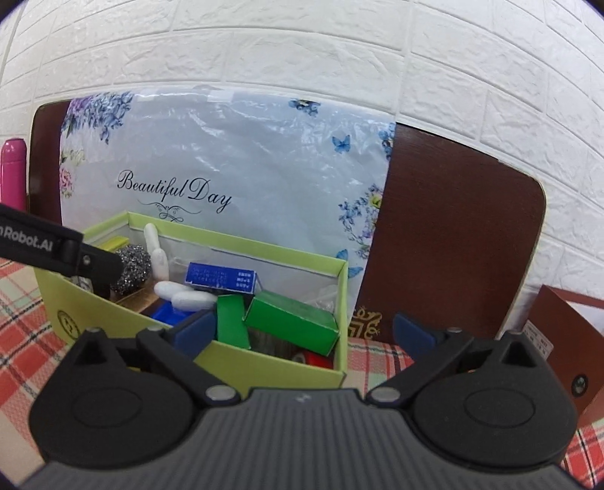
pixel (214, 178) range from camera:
28.6 centimetres.
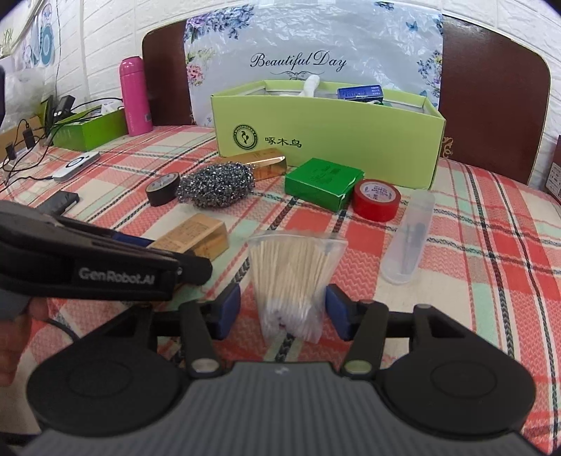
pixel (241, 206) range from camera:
24.5 centimetres.
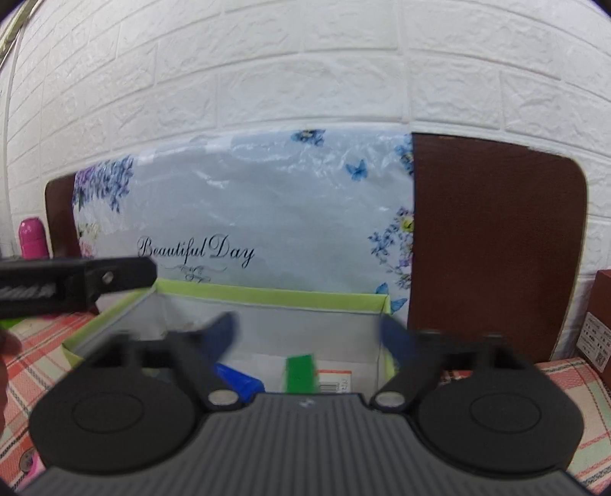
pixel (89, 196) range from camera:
32.5 centimetres.
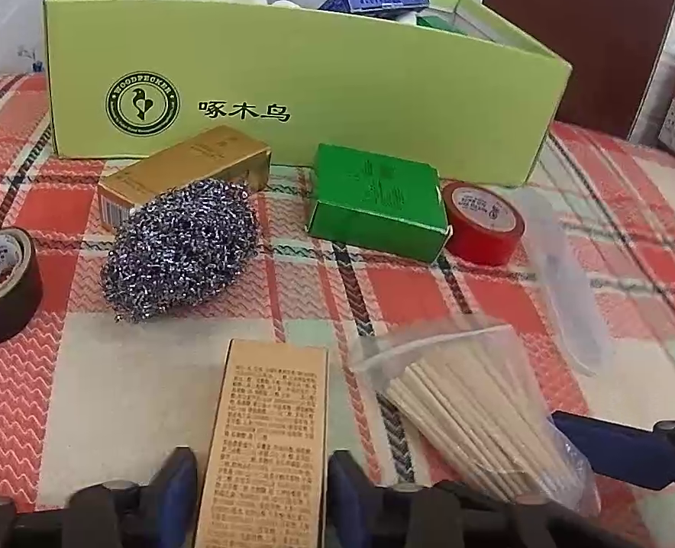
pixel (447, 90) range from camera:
28.5 centimetres.
